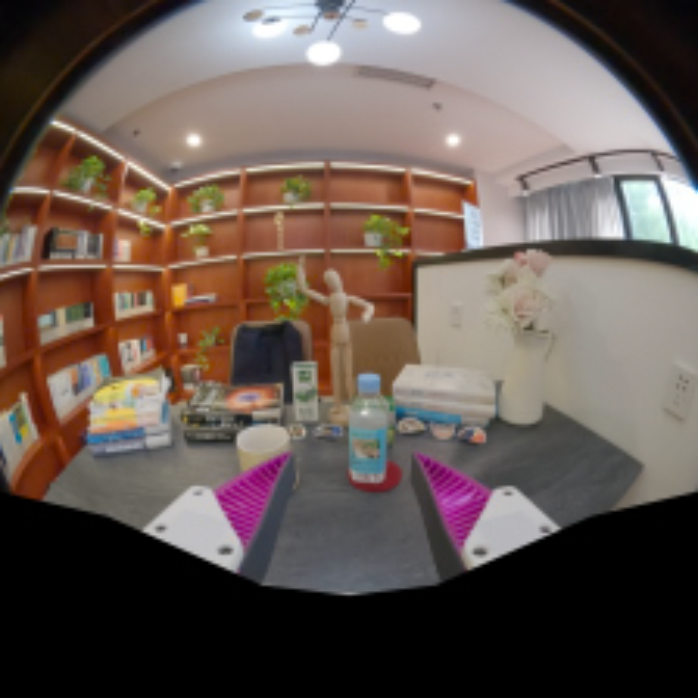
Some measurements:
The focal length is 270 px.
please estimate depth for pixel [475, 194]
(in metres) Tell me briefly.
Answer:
In this image, the depth of pixel [475, 194] is roughly 2.35 m.
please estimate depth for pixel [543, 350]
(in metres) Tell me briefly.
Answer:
In this image, the depth of pixel [543, 350] is roughly 0.46 m.
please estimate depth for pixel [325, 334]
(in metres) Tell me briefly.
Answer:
In this image, the depth of pixel [325, 334] is roughly 2.58 m.
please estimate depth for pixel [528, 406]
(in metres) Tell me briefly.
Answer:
In this image, the depth of pixel [528, 406] is roughly 0.48 m.
